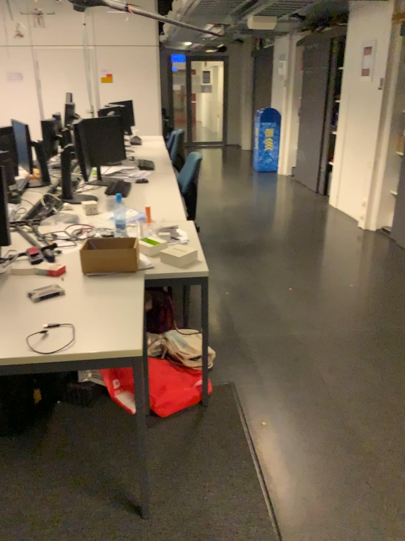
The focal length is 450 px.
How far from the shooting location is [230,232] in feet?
15.7

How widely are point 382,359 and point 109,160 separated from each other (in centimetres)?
259

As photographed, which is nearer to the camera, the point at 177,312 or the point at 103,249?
the point at 103,249

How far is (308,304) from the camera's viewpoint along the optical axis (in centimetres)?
326

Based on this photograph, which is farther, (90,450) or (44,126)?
(44,126)

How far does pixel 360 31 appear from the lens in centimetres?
447

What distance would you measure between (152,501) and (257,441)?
53 centimetres

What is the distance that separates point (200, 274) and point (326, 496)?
3.30 feet

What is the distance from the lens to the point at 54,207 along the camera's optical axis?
3047 millimetres

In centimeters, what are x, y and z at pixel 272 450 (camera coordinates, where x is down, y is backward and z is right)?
(80, -196, 31)

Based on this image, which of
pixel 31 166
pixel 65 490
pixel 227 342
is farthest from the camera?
pixel 31 166

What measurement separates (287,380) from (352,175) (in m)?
3.22

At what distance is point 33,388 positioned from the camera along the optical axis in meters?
2.23

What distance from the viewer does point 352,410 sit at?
220 centimetres

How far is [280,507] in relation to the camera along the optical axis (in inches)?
66.9

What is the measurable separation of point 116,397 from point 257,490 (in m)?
0.81

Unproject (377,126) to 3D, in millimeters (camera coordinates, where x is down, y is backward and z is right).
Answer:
(-1366, -4488, 1748)

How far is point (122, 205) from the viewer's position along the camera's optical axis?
9.50 feet

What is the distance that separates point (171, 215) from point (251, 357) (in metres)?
1.01

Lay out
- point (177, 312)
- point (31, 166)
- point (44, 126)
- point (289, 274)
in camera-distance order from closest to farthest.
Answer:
1. point (177, 312)
2. point (31, 166)
3. point (289, 274)
4. point (44, 126)

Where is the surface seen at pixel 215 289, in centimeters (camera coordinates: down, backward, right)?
(19, -352, 11)

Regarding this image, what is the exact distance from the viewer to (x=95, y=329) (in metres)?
1.49

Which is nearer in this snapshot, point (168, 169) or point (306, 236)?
point (168, 169)
